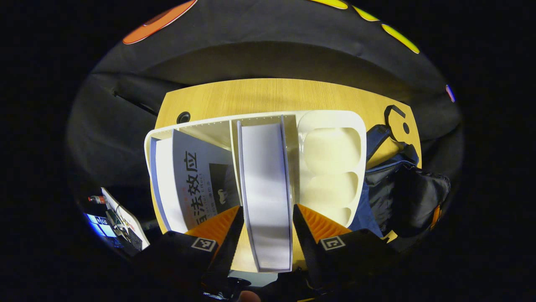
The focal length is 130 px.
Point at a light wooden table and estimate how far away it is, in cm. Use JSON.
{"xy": [251, 94], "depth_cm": 34.9}
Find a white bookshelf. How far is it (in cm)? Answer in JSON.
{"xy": [330, 121], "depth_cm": 14.6}
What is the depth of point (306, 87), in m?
0.35
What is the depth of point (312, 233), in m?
0.08
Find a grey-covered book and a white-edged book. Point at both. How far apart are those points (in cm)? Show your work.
Grey-covered book: at (201, 176), depth: about 13.2 cm
White-edged book: at (266, 188), depth: about 11.5 cm
Gap in the image plane: about 7.3 cm
Depth gap = 13.2 - 11.5 = 1.7 cm
Distance = sqrt(gap in the image plane^2 + depth gap^2) = sqrt(7.3^2 + 1.7^2) = 7.5 cm
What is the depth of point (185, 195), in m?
0.10
